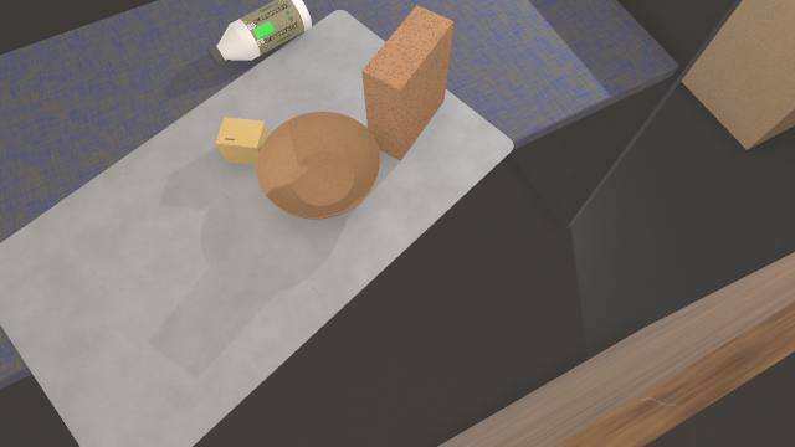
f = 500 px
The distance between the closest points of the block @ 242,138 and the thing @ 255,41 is 12.4cm.
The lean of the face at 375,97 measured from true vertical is 0°.
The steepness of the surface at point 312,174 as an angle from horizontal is 0°.
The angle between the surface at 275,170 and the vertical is 46°.
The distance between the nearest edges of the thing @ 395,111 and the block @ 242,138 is 15.1cm.
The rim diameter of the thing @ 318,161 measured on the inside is 17.1cm.
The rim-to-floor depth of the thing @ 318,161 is 4.6cm.
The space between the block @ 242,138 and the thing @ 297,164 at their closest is 0.7cm.
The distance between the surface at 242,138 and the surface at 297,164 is 8.6cm.
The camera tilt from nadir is 24°.
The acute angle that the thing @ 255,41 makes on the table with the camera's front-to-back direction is 54°.
